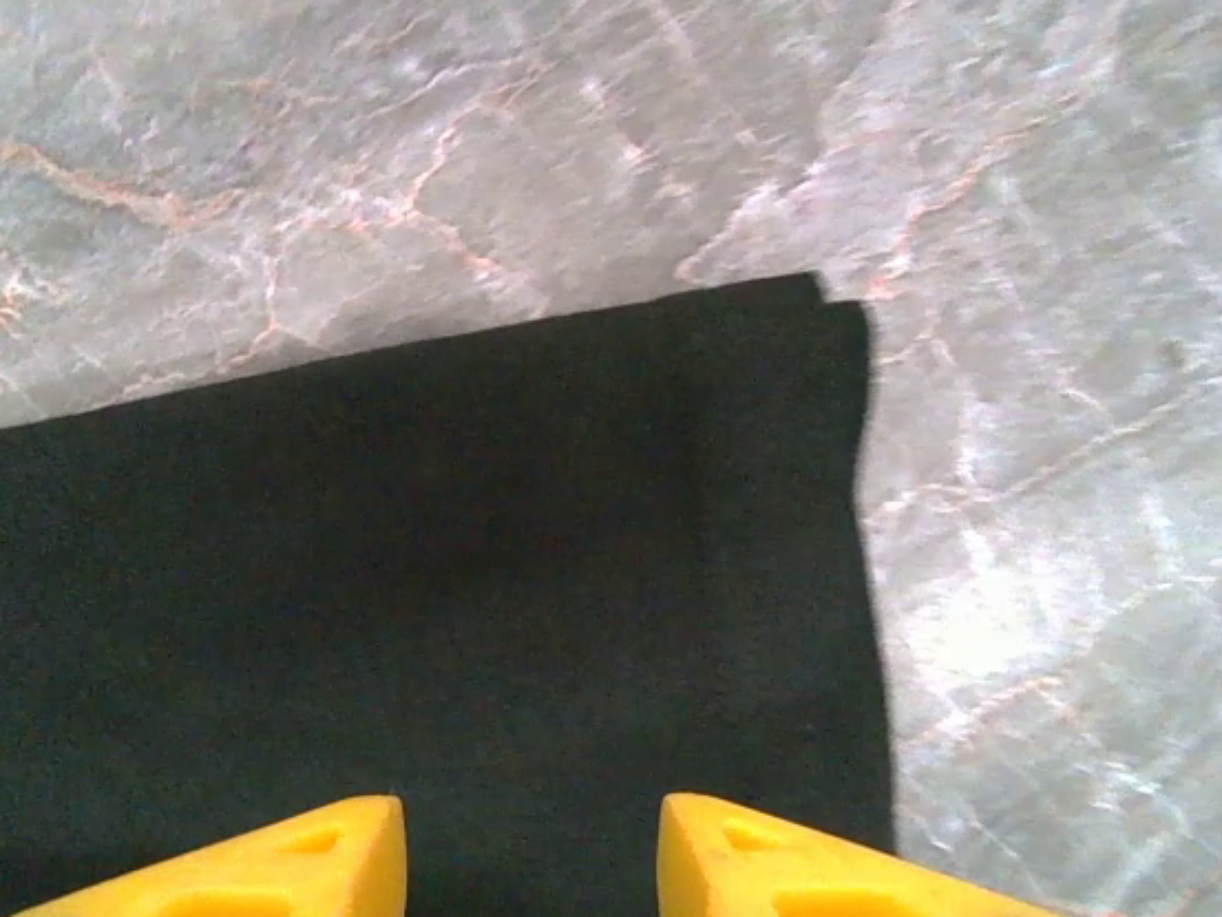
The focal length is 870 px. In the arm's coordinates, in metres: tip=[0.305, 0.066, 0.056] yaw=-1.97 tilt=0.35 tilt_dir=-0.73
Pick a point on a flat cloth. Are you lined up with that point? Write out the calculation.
Flat cloth: at (367, 584)
Where the gripper would land: (501, 702)
Gap right in the picture ~ -0.020 m
Gap up in the picture ~ 0.019 m
Picture right, in the arm's axes = (cos(yaw), sin(yaw)) = (cos(-1.97), sin(-1.97)) = (-0.389, -0.921)
Picture up, in the arm's axes = (-sin(yaw), cos(yaw)) = (0.921, -0.389)
Move = gap right * picture right + gap up * picture up = -0.020 * (-0.389, -0.921) + 0.019 * (0.921, -0.389) = (0.025, 0.011) m
Target = tip + move = (0.305, 0.066) + (0.025, 0.011) = (0.330, 0.077) m
Distance to move = sqrt(0.025**2 + 0.011**2) = 0.027 m
Lined up (within 0.02 m)? 0.027 >= 0.02, so no
